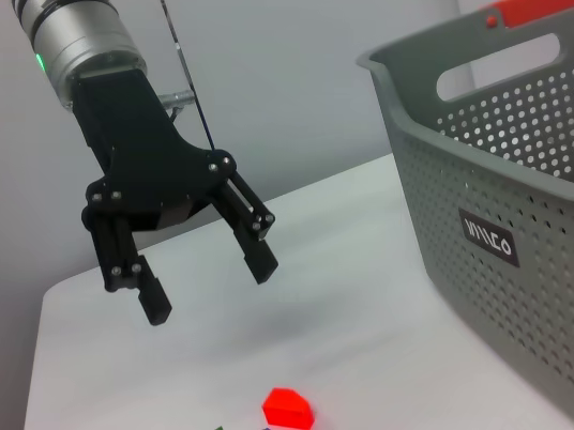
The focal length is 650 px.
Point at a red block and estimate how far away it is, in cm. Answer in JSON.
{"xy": [285, 408], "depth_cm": 43.5}
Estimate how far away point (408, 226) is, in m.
0.648
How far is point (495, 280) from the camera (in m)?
0.389
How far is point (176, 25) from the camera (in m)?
0.791
